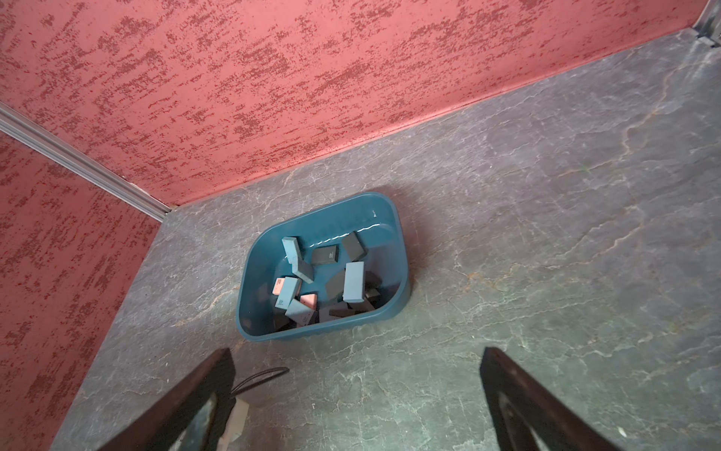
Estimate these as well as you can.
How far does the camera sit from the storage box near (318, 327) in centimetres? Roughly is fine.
29 centimeters

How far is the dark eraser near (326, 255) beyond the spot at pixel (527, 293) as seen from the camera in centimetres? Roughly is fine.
12 centimeters

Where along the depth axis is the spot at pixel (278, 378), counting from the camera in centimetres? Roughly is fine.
35 centimeters

